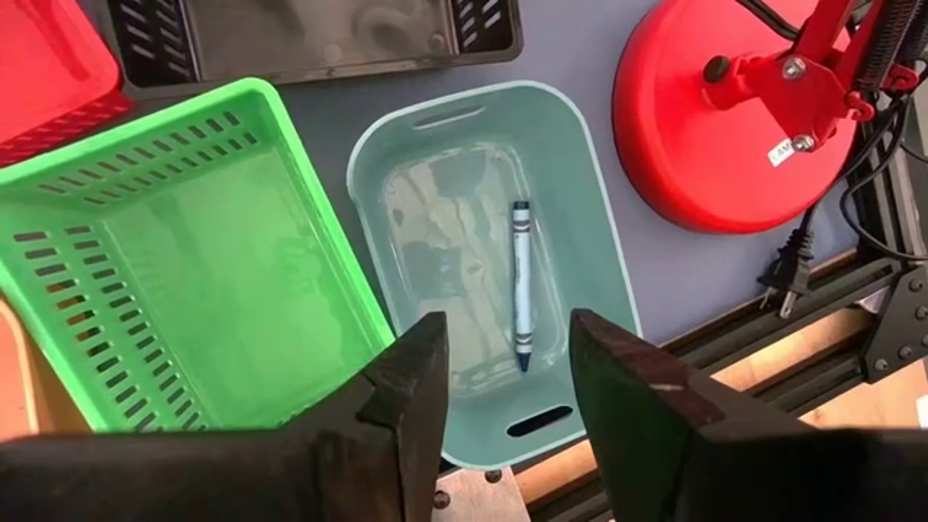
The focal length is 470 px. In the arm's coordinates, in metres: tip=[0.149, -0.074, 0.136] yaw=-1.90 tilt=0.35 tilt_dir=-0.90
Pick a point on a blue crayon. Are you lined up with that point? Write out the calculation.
Blue crayon: pixel (519, 208)
Where the gripper would land: (429, 276)
Error right in the image ≈ 0.048 m
Error up in the image ≈ 0.035 m
Image right, in the arm's axes = (cos(yaw), sin(yaw)) = (cos(-1.90), sin(-1.90)) = (-0.323, -0.946)
Image up, in the arm's axes = (-sin(yaw), cos(yaw)) = (0.946, -0.323)
Move = error right · image right + error up · image up = 0.048 · (-0.323, -0.946) + 0.035 · (0.946, -0.323) = (0.018, -0.057) m
New position = tip + move = (0.149, -0.074) + (0.018, -0.057) = (0.167, -0.131) m
Distance to move = √(0.018² + (-0.057)²) = 0.060 m
Lined up (within 0.02 m)? 0.060 ≥ 0.02, so no
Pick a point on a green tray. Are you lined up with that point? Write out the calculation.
Green tray: pixel (184, 287)
Where the gripper would land: (429, 276)
Error right in the image ≈ -0.117 m
Error up in the image ≈ -0.003 m
Image right, in the arm's axes = (cos(yaw), sin(yaw)) = (cos(-1.90), sin(-1.90)) = (-0.323, -0.946)
Image up, in the arm's axes = (-sin(yaw), cos(yaw)) = (0.946, -0.323)
Move = error right · image right + error up · image up = -0.117 · (-0.323, -0.946) + (-0.003) · (0.946, -0.323) = (0.035, 0.112) m
New position = tip + move = (0.149, -0.074) + (0.035, 0.112) = (0.184, 0.038) m
Distance to move = √(0.035² + 0.112²) = 0.117 m
Lined up (within 0.02 m)? 0.117 ≥ 0.02, so no
